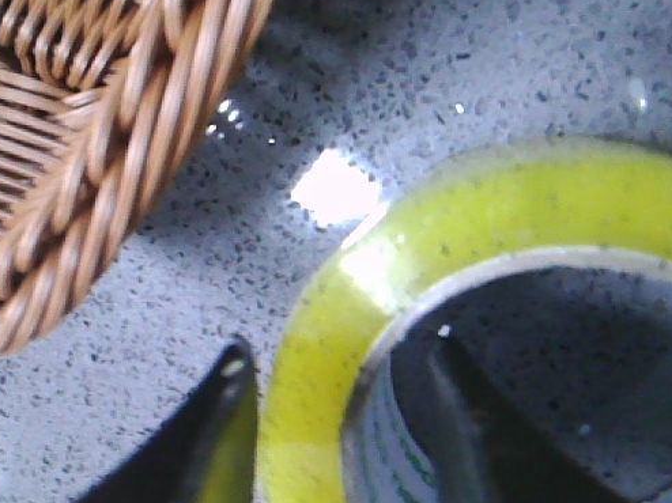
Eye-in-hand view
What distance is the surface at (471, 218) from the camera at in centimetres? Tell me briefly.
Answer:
Depth: 10.9 cm.
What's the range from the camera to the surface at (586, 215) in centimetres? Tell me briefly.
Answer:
Estimated at 10.6 cm.
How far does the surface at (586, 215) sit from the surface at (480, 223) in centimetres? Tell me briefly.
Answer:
Somewhere around 1.6 cm.
